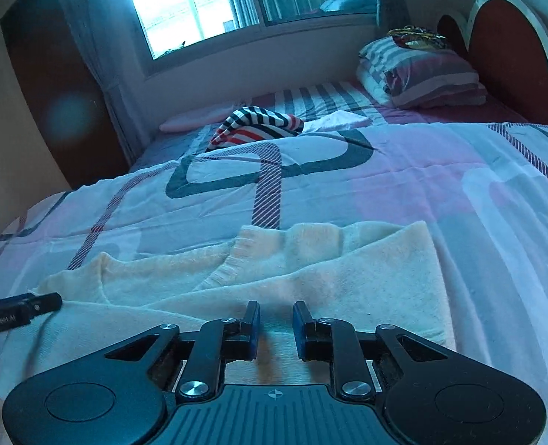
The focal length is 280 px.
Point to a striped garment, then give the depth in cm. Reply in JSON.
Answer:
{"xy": [257, 129], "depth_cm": 76.2}

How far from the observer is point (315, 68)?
1539 millimetres

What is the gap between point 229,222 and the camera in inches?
9.75

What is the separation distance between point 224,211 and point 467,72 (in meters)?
1.228

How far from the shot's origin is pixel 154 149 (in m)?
1.398

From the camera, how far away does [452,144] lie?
0.263m

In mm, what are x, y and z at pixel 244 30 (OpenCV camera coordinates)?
(-186, -1215, 1432)

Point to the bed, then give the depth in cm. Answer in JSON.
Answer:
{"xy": [405, 179], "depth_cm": 23.3}

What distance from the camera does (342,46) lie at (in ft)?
4.721

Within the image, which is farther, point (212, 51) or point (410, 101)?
point (212, 51)

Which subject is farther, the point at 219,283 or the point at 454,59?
the point at 454,59

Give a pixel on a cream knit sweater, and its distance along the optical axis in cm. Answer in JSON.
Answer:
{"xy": [313, 267], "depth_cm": 17.7}

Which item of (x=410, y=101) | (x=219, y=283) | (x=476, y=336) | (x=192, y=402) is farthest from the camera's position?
(x=410, y=101)

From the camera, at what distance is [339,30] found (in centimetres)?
138.0

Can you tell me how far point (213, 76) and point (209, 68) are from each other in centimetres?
6.4

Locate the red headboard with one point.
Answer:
(509, 46)

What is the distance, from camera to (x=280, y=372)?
0.130m

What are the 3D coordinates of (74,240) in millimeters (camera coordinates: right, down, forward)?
(-274, 20, 307)

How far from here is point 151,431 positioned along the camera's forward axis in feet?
0.123

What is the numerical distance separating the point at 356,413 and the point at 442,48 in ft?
4.613

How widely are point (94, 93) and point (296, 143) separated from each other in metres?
1.994
